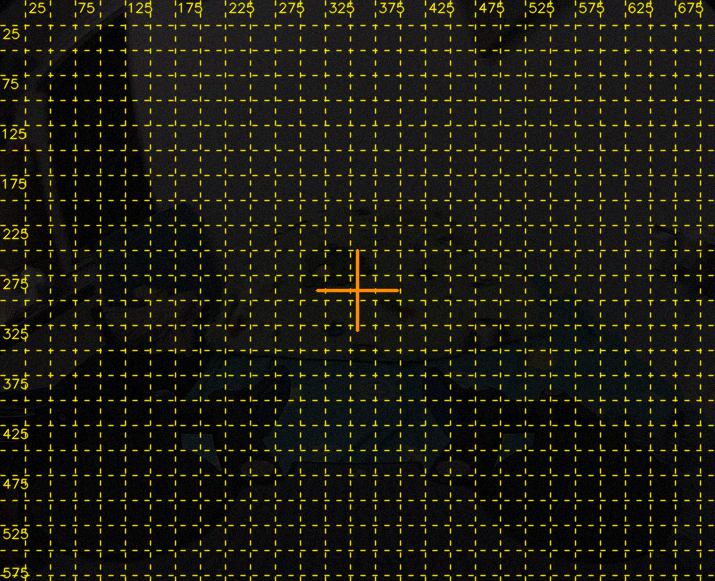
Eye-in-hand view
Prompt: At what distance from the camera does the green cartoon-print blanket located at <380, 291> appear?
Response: 79.7 cm

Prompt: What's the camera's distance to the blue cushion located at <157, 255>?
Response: 129.0 cm

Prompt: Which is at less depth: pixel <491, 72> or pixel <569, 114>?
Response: pixel <569, 114>

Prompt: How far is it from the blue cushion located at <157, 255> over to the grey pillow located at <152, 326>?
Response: 45.0 cm

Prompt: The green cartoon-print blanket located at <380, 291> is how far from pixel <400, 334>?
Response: 13.6 cm

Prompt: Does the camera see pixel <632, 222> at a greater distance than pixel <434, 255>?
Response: no

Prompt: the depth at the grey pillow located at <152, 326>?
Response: 99.2 cm

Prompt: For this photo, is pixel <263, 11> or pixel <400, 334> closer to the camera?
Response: pixel <400, 334>

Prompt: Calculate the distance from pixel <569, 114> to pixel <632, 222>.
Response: 29.1 cm

